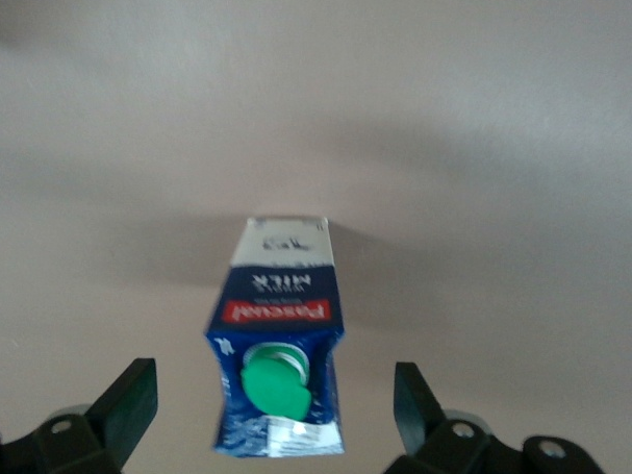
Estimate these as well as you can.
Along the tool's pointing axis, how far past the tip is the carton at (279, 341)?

38 mm

